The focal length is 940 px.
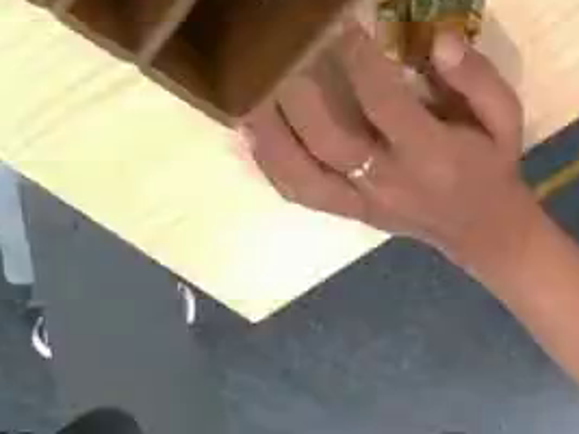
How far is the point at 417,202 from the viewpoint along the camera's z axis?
1.549 ft

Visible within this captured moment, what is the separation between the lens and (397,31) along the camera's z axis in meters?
0.45

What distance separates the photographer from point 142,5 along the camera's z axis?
0.26 m

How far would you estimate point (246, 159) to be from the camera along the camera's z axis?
49.7cm

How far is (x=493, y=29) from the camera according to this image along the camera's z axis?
0.48 m
